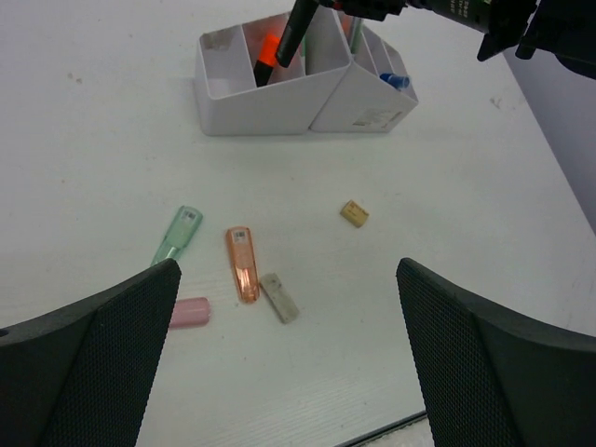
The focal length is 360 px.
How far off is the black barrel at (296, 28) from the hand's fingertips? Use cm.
29.9 cm.

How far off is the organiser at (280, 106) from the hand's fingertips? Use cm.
32.5 cm.

